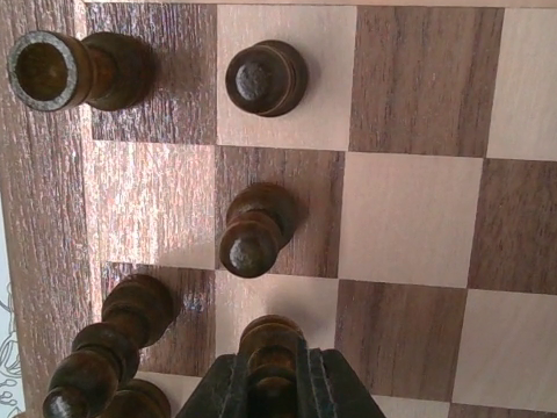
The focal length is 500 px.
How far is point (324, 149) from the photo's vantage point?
0.367ft

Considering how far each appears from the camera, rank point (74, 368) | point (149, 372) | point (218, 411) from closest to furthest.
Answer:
point (218, 411) < point (74, 368) < point (149, 372)

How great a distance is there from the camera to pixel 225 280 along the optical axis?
12.3cm

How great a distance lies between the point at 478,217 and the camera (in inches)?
4.41

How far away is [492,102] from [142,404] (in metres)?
0.11

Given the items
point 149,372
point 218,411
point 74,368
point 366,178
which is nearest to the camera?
point 218,411

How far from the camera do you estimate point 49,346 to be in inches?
5.30

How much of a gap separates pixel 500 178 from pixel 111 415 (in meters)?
0.11

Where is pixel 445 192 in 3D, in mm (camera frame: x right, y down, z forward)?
(37, -4, 111)

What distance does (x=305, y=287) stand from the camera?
0.12 m

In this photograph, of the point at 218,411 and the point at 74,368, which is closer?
the point at 218,411

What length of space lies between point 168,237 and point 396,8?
7.3 centimetres

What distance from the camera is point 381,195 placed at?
0.371 feet

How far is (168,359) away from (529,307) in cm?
9.0

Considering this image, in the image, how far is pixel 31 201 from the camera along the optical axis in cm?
12.4

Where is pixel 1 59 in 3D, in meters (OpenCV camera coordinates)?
(-0.066, -0.035, 0.116)

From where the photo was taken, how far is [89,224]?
0.406 feet

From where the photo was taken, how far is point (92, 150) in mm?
119

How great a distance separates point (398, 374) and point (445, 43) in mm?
78

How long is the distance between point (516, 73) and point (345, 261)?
0.180ft

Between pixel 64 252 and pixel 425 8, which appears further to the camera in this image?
pixel 64 252

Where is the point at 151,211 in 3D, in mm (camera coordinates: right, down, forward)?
(-31, 1, 121)

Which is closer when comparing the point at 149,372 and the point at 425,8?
the point at 425,8
